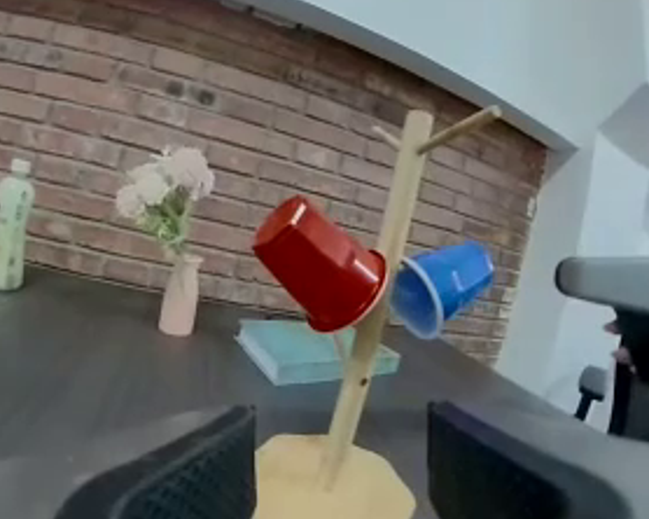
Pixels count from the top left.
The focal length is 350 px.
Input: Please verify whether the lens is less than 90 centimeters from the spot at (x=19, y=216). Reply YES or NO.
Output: YES
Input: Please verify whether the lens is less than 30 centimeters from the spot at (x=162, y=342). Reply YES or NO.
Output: NO
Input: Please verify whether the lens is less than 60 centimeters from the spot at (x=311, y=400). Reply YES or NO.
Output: YES
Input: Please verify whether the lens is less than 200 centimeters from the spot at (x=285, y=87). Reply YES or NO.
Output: YES
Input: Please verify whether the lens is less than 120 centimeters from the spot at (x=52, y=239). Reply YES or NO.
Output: YES
